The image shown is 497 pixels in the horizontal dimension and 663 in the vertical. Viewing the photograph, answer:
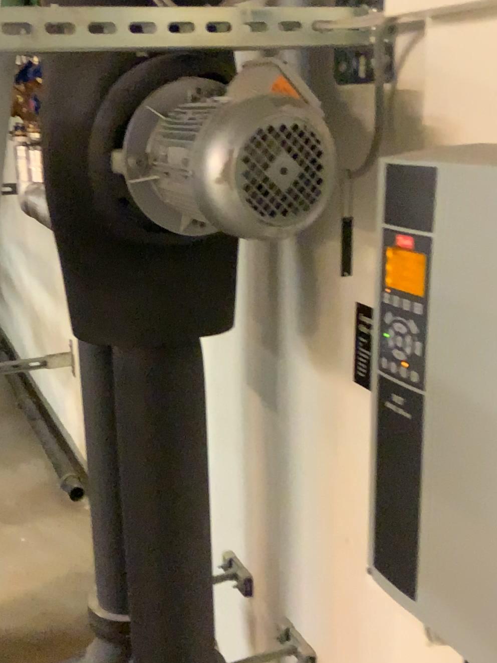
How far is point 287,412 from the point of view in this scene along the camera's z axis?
59.1 inches

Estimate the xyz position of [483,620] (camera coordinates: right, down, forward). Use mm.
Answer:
(190, 233, 654)

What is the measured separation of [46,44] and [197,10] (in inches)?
8.1

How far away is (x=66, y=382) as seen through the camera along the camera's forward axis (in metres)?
3.45

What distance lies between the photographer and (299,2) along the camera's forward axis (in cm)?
121

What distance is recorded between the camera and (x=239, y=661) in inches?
61.9

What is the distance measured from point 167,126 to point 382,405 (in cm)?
44

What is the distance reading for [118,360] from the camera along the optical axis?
122 cm

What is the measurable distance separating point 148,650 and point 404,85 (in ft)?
3.35

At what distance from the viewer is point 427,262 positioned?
646 mm

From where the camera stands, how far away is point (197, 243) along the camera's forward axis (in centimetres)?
115

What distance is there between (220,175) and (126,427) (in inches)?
23.6

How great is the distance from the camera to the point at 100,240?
1.13 m

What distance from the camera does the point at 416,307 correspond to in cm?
68

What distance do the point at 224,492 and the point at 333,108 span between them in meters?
0.98

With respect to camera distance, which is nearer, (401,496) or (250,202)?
(401,496)

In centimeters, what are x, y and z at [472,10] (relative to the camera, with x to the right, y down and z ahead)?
(21, -31, 77)

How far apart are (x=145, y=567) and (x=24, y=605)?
137 cm

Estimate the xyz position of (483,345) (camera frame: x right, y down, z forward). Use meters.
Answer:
(0.18, 0.01, 0.61)
